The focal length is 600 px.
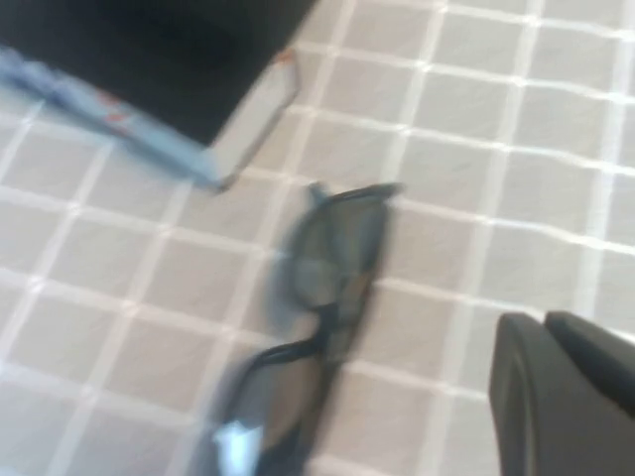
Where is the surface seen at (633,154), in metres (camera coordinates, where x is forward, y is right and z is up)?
(0.288, 0.151, 0.046)

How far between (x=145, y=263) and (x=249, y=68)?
4.06 inches

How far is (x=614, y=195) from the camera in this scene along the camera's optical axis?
28.0 cm

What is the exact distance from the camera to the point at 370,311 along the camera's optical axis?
266 millimetres

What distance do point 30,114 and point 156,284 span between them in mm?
133

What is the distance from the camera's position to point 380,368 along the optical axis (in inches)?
10.04

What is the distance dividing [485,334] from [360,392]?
5.9 cm

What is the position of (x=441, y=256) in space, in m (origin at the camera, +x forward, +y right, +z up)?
(0.274, 0.057, -0.002)

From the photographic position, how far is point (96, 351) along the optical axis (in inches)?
10.68

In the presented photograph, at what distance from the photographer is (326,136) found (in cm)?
30.7

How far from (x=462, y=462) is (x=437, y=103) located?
0.570 feet

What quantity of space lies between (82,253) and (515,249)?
204 millimetres

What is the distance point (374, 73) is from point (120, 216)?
0.494ft

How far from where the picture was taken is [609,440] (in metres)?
0.080

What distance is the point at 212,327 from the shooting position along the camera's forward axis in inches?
10.62

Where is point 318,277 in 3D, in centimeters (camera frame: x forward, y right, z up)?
(27.1, 0.2, -1.2)

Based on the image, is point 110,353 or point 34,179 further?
point 34,179

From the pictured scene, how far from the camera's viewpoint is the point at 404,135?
11.90 inches

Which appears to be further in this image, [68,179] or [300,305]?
[68,179]

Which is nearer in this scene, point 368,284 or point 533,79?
point 368,284

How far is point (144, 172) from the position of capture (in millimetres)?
310
